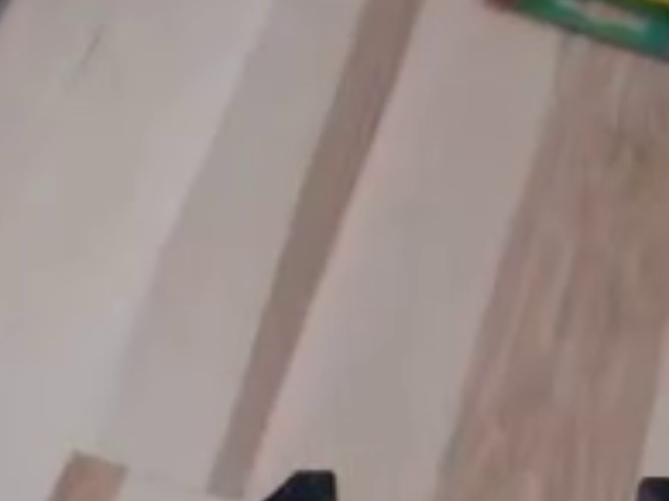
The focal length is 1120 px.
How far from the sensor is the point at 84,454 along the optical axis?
0.271 meters

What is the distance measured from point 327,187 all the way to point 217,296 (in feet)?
0.144

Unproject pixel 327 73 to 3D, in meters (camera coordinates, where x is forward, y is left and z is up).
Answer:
(0.327, 0.002, 0.051)

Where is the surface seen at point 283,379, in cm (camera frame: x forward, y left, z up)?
(27.9, 1.3, -3.3)

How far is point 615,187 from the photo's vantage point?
30.4cm

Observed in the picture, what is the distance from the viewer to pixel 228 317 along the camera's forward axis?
0.289 m

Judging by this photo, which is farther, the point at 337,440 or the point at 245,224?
the point at 245,224

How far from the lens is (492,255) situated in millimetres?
294

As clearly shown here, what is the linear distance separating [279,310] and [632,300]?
0.301ft

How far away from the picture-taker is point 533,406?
0.272 meters

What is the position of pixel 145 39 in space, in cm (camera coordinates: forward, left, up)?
(33.6, 5.5, 6.2)

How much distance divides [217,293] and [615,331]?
0.103 meters

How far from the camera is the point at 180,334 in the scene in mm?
286

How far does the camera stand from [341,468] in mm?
266

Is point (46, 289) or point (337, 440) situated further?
point (46, 289)

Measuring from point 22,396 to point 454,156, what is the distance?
13.2cm

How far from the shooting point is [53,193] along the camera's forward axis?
310mm

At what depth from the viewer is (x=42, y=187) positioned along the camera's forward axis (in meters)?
0.312

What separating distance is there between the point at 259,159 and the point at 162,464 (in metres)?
0.091
